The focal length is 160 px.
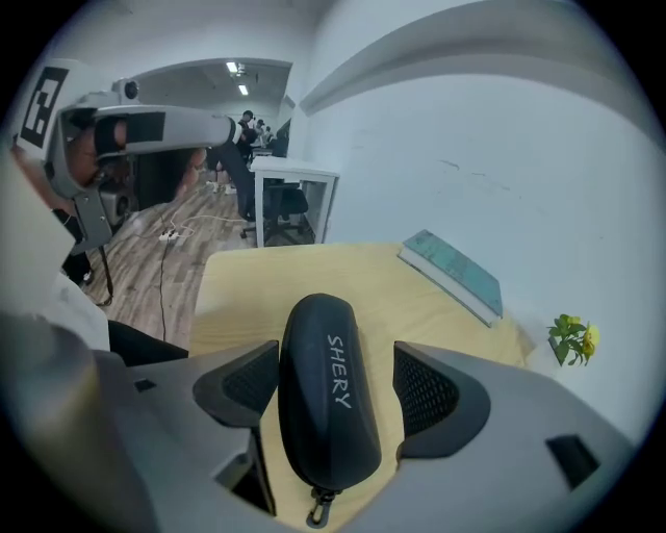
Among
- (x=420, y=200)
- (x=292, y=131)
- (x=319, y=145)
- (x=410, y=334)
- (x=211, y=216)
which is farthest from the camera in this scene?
(x=292, y=131)

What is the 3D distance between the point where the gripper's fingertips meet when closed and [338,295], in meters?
0.119

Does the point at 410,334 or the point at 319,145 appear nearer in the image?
the point at 410,334

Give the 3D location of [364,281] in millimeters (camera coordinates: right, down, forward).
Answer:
(54, 26, 255)

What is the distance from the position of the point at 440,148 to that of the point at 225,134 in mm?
627

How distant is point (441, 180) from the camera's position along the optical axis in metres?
0.426

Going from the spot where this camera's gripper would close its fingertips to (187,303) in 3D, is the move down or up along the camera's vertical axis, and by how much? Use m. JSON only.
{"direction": "down", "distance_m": 0.213}

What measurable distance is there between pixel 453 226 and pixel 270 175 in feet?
3.394

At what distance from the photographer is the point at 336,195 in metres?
1.159

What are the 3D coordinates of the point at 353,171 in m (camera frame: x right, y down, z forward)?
(0.138, -0.606, 0.912)

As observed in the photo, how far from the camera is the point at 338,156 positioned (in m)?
1.069

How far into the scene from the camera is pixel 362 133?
2.514ft

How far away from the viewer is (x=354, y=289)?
0.778 feet

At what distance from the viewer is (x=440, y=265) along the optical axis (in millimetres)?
282

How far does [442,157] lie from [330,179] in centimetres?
82.0

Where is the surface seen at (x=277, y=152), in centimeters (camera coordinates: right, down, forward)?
(-97.7, -203.4, 237.5)

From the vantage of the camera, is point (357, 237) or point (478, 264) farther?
point (357, 237)

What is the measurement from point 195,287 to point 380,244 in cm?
132.5

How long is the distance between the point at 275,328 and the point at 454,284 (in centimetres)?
32.1

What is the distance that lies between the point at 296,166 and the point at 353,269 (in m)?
1.073

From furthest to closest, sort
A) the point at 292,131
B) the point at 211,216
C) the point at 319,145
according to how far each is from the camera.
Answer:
the point at 292,131 > the point at 211,216 > the point at 319,145

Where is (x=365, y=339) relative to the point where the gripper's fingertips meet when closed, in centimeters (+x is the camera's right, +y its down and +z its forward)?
(4.9, 3.8, 7.3)

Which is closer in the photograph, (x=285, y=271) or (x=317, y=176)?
(x=285, y=271)

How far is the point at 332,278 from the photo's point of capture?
0.245 m

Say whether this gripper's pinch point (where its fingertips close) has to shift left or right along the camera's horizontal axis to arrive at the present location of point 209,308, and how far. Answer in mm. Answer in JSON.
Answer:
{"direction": "left", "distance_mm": 144}

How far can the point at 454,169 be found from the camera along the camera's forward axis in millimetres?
376

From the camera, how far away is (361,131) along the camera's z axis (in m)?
0.769
